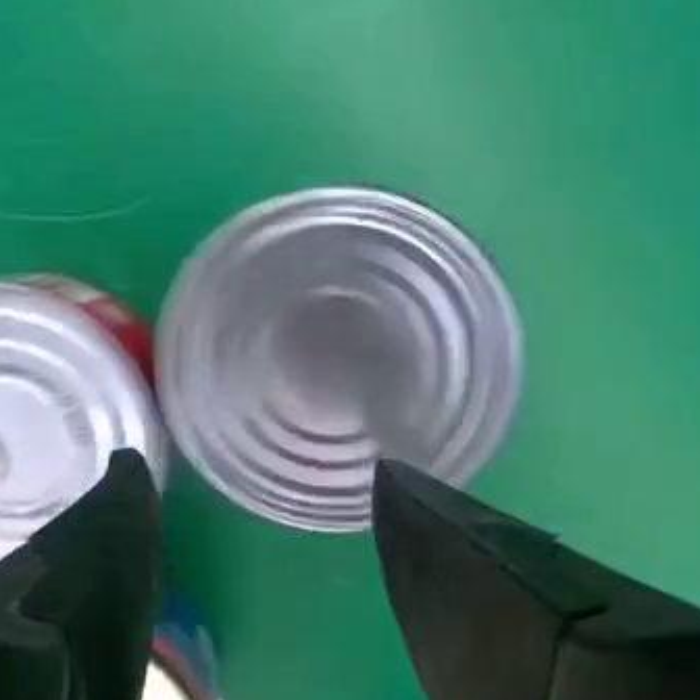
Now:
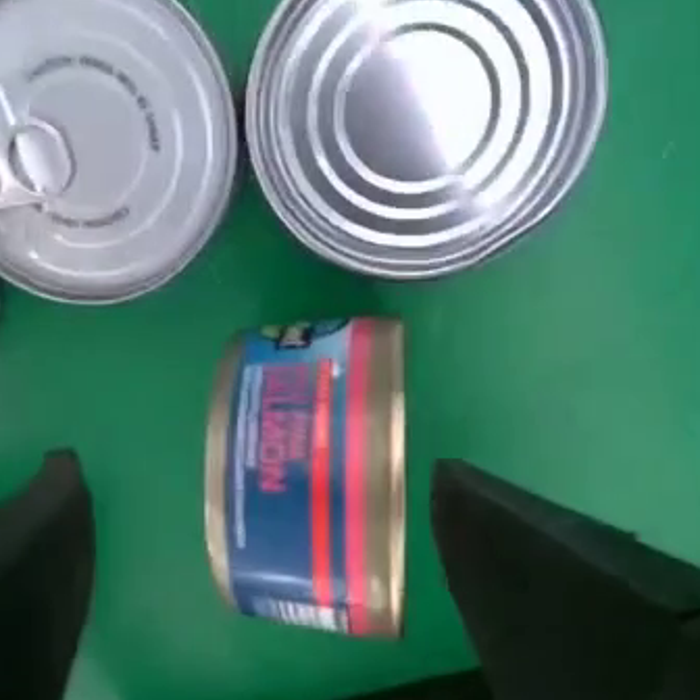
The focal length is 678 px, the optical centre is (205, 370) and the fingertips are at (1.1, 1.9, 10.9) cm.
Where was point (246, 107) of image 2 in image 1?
[166, 400]
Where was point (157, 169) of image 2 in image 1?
[87, 461]
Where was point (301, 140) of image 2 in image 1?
[229, 425]
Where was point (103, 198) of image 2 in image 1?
[36, 491]
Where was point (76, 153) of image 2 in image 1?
[6, 448]
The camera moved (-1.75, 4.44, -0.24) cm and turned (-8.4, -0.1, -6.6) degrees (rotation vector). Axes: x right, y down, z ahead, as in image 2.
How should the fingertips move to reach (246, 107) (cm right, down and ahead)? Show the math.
In image 1: (166, 400)
Lens distortion: small
With the camera's turn undone = (166, 400) rotated by (8.4, 0.1, 6.6) degrees = (170, 296)
Shift in y = 296 − 107 = 189 px
Pixels from centre = 296 − 370 = -74 px
Depth = (focal length × move down − pixels from centre × move ahead) ÷ shift = (678 × 4.44 − (-74) × (-0.24)) ÷ 189 = (3010.32 − 17.76) ÷ 189 = 2992.56 ÷ 189 = 15.8 cm
Right of the camera = (x − centre x) × depth ÷ focal length = (246 − 205) × 15.8 ÷ 678 = 1.0 cm
Down from the camera = (y − centre y) × depth ÷ focal length = (107 − 370) × 15.8 ÷ 678 = -6.1 cm
From the fingertips = (right, down, depth) − fingertips = (1.0, -6.1, 15.8) − (1.1, 1.9, 10.9) = (-0.1, -8.0, 4.9) cm
Between the fingers? no
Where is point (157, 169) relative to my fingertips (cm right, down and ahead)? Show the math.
In image 1: (87, 461)
Lens distortion: small
With the camera's turn undone = (87, 461) rotated by (8.4, 0.1, 6.6) degrees = (85, 347)
Shift in y = 347 − 169 = 178 px
Pixels from centre = 347 − 370 = -23 px
Depth = (focal length × move down − pixels from centre × move ahead) ÷ shift = (678 × 4.44 − (-23) × (-0.24)) ÷ 178 = (3010.32 − 5.52) ÷ 178 = 3004.8 ÷ 178 = 16.9 cm
Right of the camera = (x − centre x) × depth ÷ focal length = (157 − 205) × 16.9 ÷ 678 = -1.2 cm
Down from the camera = (y − centre y) × depth ÷ focal length = (169 − 370) × 16.9 ÷ 678 = -5.0 cm
From the fingertips = (right, down, depth) − fingertips = (-1.2, -5.0, 16.9) − (1.1, 1.9, 10.9) = (-2.3, -6.9, 6.0) cm
Between the fingers? no
